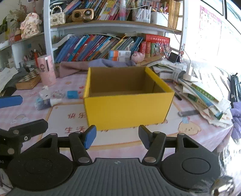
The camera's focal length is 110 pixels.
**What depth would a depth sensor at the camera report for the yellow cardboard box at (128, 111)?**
About 29.1 cm

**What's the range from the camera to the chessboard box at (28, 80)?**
About 49.5 cm

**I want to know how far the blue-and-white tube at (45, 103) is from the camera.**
About 37.0 cm

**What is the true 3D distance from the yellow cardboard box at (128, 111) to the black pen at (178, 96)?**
About 32.1 cm

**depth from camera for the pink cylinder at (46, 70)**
About 47.9 cm

